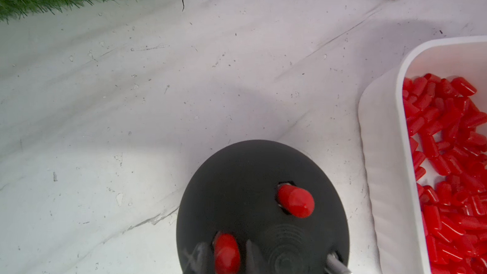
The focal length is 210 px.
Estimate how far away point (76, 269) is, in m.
0.197
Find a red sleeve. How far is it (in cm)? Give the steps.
Location: (226, 258)
Endpoints: (214, 256), (240, 256)
Span in the image = 240 - 214 = 26 px
True span ~ 1.1 cm
Depth = focal length * true span / span in the image = 210 * 1.1 / 26 = 8.9 cm
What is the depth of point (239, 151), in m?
0.134
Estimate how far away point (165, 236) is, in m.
0.207
